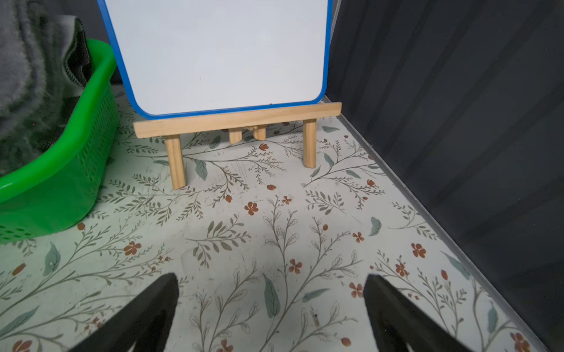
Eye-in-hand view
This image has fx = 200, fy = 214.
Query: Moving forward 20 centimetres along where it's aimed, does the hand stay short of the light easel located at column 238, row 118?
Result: no
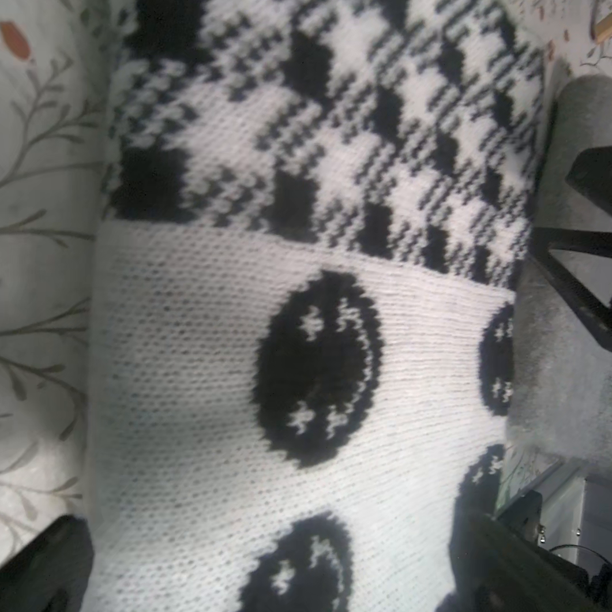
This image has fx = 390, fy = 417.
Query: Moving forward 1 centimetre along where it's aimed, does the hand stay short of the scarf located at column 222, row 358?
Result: yes
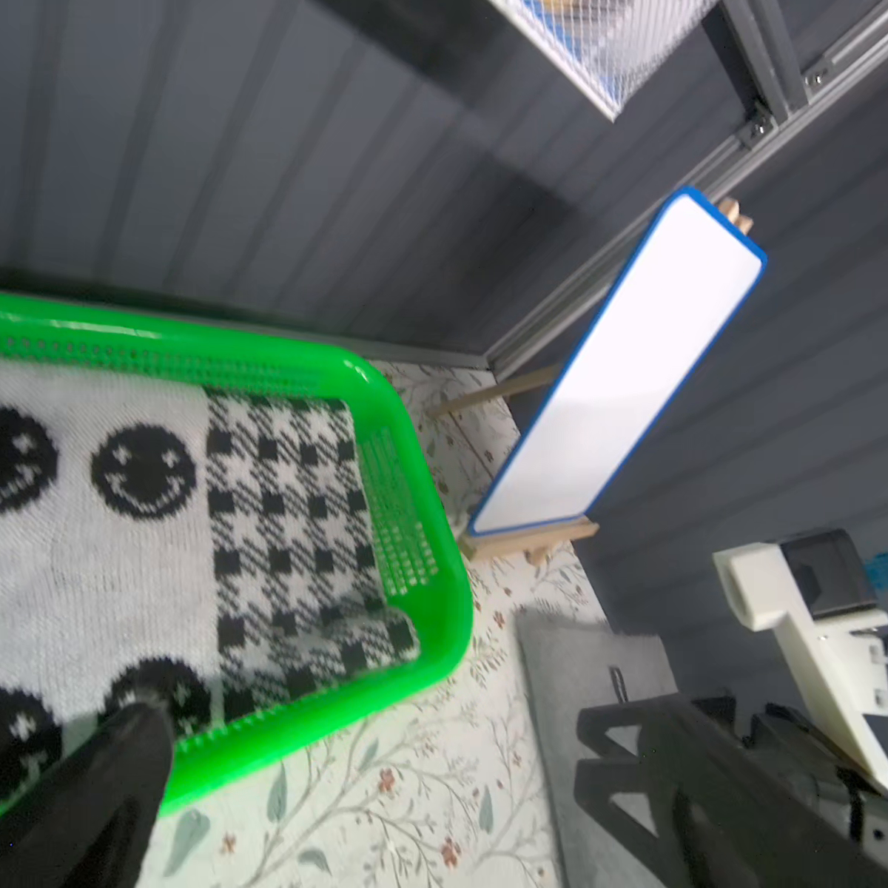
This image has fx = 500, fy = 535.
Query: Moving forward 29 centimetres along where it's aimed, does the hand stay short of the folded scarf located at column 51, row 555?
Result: no
